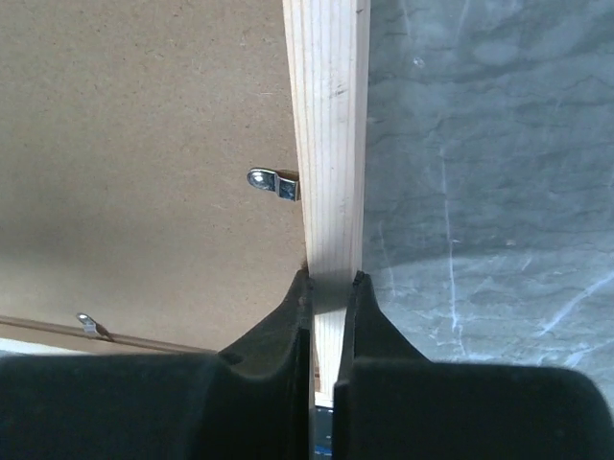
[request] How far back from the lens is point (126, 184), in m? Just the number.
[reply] 0.153
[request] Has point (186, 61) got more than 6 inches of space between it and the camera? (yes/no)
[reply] No
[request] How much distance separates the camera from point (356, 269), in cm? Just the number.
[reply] 13.2
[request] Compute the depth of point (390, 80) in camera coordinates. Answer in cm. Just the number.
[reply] 10.5
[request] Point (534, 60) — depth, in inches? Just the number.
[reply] 3.6
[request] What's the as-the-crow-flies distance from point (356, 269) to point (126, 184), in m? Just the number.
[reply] 0.087
